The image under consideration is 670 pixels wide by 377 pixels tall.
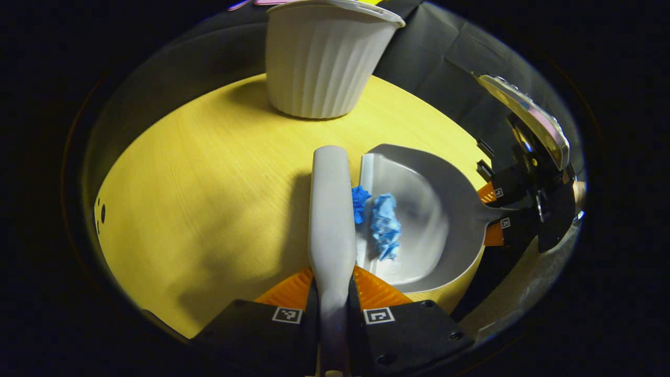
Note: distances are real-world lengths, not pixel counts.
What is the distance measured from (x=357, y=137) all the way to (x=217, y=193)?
0.225 meters

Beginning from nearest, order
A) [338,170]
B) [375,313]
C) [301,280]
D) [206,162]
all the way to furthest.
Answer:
[375,313], [301,280], [338,170], [206,162]

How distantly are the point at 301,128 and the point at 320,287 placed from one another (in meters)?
0.248

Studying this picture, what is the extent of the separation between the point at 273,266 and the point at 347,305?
96 mm

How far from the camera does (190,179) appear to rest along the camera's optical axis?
6.83 inches

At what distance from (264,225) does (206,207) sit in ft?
0.277

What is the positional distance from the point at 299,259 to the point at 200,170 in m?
0.197

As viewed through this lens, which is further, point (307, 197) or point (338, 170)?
point (307, 197)

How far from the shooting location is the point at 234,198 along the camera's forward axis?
17.4 centimetres

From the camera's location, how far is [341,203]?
0.394ft

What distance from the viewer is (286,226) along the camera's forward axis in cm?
16.9

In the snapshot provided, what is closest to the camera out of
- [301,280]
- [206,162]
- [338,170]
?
[301,280]

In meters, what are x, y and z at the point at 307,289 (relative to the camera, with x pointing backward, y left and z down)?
(-0.089, 0.017, 0.071)

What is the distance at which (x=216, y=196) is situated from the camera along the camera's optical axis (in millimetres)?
170

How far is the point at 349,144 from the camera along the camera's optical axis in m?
0.244

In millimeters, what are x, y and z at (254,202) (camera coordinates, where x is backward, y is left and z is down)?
(-176, 92, 15)

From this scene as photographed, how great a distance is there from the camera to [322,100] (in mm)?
222

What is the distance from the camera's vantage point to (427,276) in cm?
14.4

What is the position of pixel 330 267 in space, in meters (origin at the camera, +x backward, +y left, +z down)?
(-0.095, 0.003, 0.054)

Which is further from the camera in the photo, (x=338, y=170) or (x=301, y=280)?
(x=338, y=170)

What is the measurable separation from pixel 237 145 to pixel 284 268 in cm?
20.2

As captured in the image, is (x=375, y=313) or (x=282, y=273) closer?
(x=375, y=313)

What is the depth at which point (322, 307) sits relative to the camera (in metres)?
0.080
